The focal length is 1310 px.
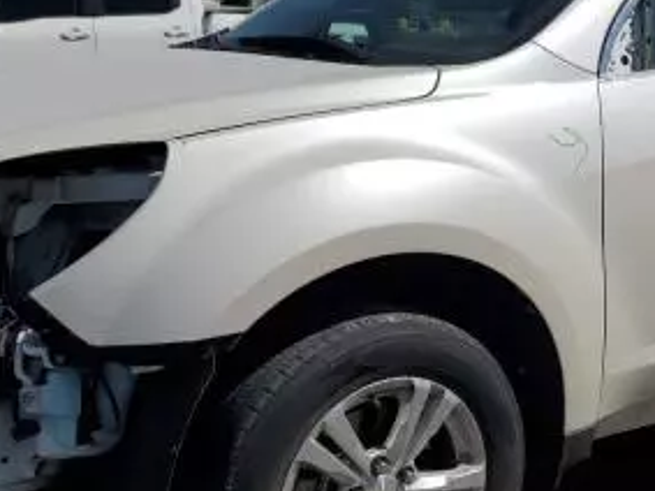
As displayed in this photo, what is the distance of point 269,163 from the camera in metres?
2.76

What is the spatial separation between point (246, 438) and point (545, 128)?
1039 mm

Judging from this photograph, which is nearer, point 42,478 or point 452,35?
point 42,478

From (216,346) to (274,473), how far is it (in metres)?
0.30

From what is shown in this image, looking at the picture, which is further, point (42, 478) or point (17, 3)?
point (17, 3)

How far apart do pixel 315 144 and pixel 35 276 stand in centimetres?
64

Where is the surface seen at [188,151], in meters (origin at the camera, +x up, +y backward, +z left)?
(0.19, -2.72, 0.28)

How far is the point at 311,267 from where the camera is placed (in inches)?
108

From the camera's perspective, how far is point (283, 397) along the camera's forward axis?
2714 millimetres

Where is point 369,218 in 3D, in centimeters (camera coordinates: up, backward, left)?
(6, -280, -9)

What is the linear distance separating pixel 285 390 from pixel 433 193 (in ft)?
1.81

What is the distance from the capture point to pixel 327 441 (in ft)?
9.41

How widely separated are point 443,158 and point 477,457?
2.31ft

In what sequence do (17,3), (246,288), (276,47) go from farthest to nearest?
(17,3), (276,47), (246,288)

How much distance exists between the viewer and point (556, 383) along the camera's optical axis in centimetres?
317

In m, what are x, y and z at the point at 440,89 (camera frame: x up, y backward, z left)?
(0.36, -3.03, -0.26)

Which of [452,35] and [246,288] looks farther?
[452,35]

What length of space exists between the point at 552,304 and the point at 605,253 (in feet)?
0.69

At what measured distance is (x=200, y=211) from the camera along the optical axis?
267cm

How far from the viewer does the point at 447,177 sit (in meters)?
2.92

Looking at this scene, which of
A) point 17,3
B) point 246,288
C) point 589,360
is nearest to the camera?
point 246,288

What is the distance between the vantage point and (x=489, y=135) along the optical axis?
302 cm

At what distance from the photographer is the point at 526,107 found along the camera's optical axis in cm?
309
